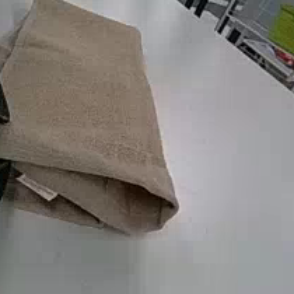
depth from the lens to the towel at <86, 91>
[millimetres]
I'd estimate 305 millimetres.
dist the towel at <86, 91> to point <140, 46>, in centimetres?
16.6 centimetres
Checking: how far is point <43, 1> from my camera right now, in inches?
Approximately 17.1 inches.
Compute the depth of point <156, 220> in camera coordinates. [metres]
Depth: 0.230 metres.
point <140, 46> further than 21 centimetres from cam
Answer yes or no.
yes
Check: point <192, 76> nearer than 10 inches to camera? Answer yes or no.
no
